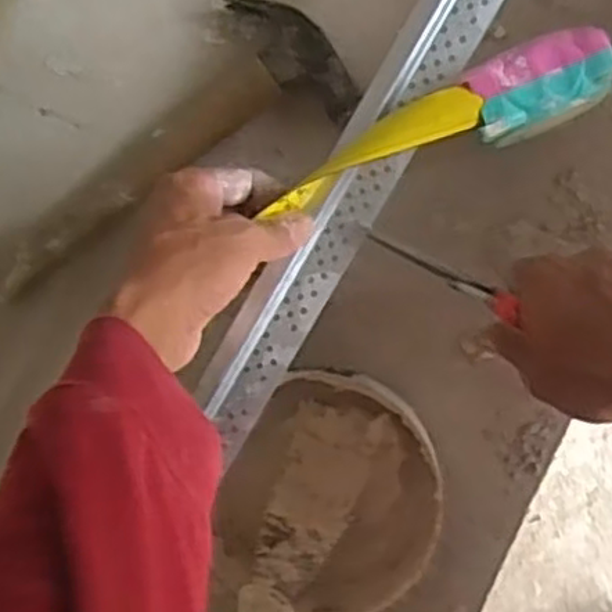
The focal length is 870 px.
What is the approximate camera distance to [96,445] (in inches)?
12.17

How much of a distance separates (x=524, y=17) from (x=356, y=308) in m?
0.20

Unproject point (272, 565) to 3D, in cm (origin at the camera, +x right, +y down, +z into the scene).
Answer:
(-2.0, 15.1, 51.1)

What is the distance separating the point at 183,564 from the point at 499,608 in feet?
5.88

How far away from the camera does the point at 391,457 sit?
508 millimetres

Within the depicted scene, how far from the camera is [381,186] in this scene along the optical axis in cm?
45.7

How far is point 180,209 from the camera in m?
0.40

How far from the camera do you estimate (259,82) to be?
0.51 meters

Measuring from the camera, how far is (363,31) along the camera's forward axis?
0.51 metres

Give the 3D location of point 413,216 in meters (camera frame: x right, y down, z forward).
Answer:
(0.063, -0.053, 0.510)

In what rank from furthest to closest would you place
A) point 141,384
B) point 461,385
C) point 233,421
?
point 461,385 → point 233,421 → point 141,384

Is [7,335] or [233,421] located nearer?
[233,421]

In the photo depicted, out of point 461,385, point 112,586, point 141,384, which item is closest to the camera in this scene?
point 112,586

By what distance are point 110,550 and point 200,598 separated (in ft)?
0.19

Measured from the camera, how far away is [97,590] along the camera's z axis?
0.916 feet

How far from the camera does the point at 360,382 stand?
0.50 meters

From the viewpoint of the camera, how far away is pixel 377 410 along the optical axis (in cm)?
50.4

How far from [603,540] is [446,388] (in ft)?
4.95

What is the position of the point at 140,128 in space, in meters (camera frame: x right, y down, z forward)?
(-0.103, -0.111, 0.532)

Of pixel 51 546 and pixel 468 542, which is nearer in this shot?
pixel 51 546

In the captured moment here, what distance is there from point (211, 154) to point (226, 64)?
0.06m

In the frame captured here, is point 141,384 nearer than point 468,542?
Yes

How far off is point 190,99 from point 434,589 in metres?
0.34
